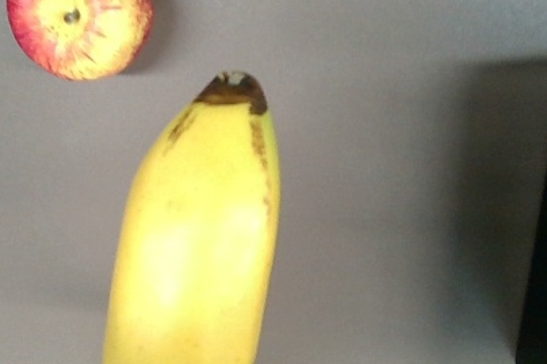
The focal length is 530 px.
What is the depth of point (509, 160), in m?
0.335
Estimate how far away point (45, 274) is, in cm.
40.3
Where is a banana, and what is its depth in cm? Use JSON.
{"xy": [194, 265], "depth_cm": 10.9}
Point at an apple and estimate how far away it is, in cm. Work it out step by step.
Position in the image: (79, 3)
Edges: (7, 8), (152, 8)
Size in the image = 152 - 7 = 145 px
Real size ~ 7.4 cm
Distance from the camera = focal length * real size / size in the image = 530 * 7.4 / 145 = 27.0 cm
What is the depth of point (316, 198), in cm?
35.7
